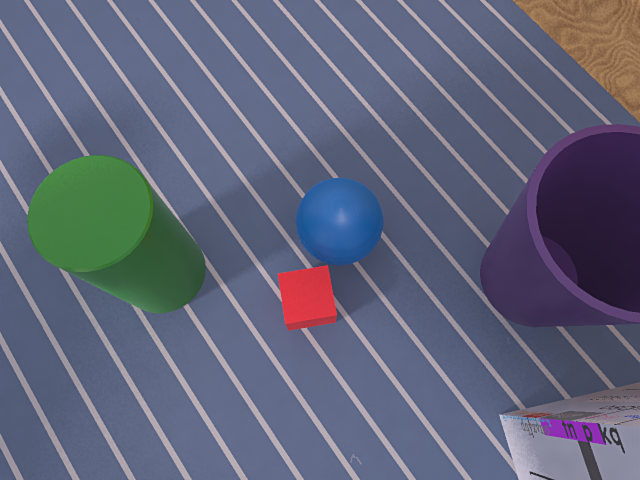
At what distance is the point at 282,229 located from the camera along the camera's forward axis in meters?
0.250

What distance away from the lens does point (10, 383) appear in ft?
0.747

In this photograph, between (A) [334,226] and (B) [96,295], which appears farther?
(B) [96,295]

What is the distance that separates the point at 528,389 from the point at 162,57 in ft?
0.829

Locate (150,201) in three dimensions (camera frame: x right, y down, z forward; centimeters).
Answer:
(-5.6, -1.3, 16.6)

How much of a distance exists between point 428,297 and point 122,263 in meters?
0.140

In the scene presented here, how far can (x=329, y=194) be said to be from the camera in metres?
0.214

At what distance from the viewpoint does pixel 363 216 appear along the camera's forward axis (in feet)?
0.697

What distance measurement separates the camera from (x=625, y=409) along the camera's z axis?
0.518 ft

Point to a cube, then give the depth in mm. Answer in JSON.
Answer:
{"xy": [307, 298], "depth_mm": 217}

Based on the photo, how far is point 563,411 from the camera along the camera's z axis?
186 millimetres

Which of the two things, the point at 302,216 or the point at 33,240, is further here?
the point at 302,216

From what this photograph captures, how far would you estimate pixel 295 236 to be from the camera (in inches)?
9.80

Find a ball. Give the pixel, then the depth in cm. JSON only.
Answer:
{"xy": [339, 221], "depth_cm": 21.0}

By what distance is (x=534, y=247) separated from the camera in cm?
16.1

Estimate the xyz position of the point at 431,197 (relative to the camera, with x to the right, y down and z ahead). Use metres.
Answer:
(0.056, -0.021, 0.255)

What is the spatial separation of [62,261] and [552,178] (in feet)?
0.581

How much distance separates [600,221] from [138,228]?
18.5 centimetres
